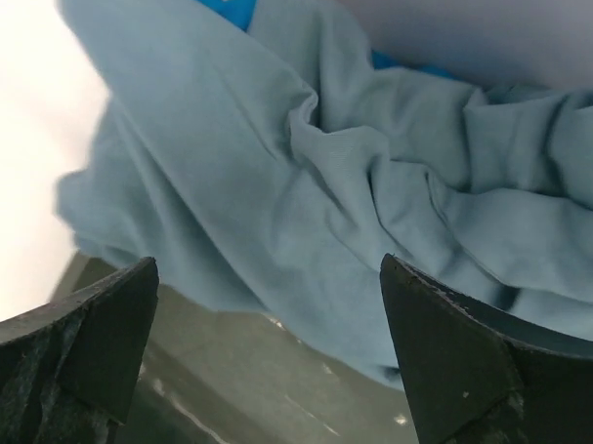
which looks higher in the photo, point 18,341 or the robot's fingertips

The robot's fingertips

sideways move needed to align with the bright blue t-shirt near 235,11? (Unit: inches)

Left: 0.9 inches

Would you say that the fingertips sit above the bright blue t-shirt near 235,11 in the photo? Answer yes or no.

No

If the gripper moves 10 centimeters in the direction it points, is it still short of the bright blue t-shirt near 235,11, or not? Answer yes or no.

Yes

